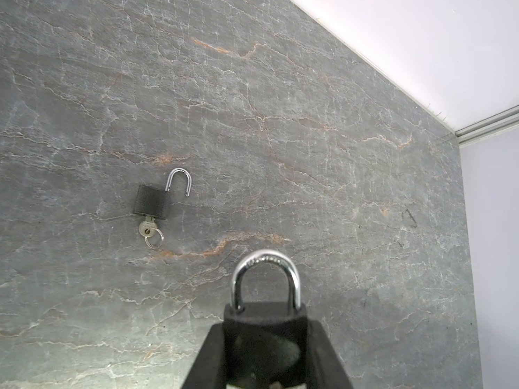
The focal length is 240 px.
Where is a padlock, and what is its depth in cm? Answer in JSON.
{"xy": [264, 327], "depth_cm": 8.3}
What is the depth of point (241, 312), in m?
0.088
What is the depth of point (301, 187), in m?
0.355
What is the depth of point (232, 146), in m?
0.313
